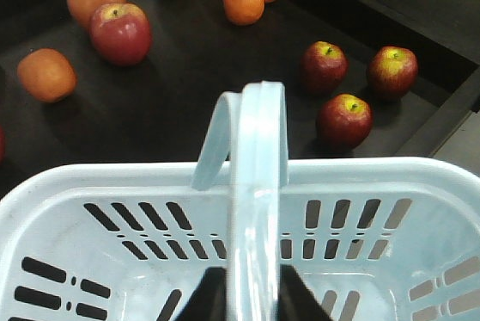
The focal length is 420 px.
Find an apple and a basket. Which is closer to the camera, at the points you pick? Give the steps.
Apple: pixel (120, 34), depth ≈ 64.7 cm
Basket: pixel (410, 251), depth ≈ 27.6 cm
Depths: 27.6 < 64.7
Answer: basket
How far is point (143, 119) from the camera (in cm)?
64.5
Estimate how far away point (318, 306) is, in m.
0.094
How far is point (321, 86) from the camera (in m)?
0.653
